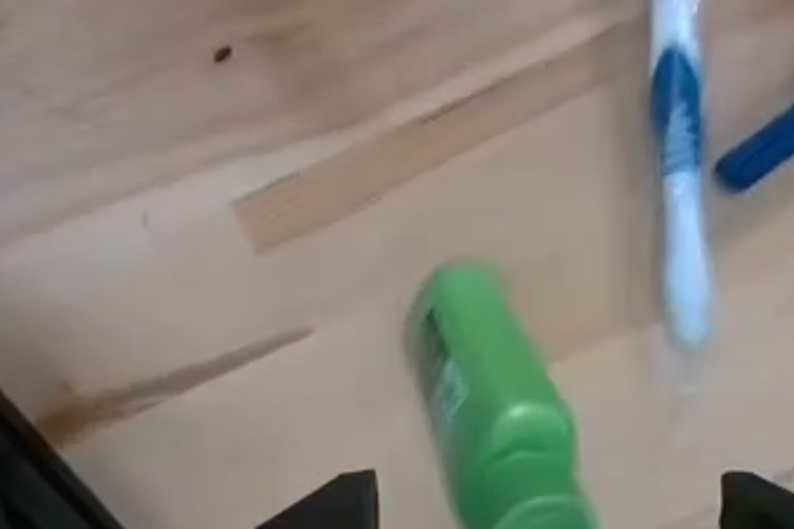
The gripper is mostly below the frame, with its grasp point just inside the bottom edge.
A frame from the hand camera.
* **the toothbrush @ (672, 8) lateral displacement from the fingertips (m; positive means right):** +0.040
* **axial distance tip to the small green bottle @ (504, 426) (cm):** 5.0
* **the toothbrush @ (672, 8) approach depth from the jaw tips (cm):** 11.8
